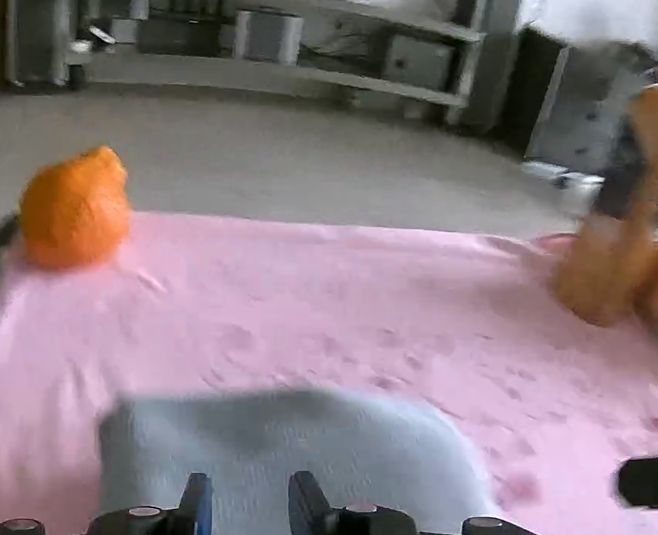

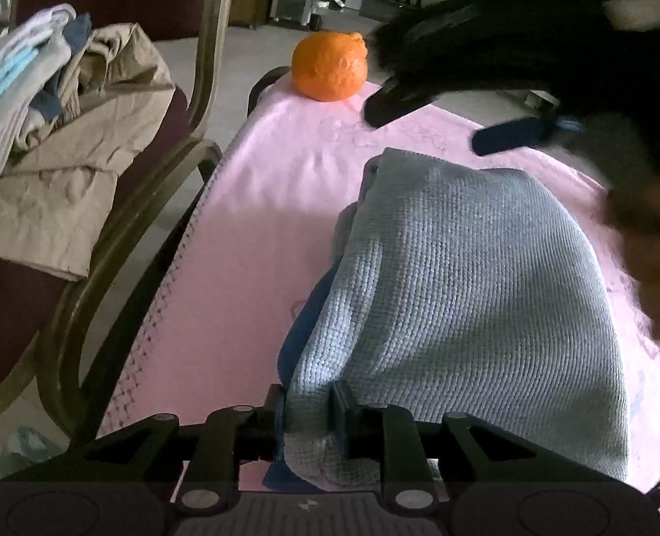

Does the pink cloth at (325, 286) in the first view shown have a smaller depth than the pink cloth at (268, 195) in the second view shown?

No

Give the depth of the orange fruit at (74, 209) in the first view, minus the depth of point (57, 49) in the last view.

24.6 cm

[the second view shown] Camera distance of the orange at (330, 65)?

37.8 cm

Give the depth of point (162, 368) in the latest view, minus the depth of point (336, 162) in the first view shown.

-169.9 cm

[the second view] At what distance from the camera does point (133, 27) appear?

22.9 cm

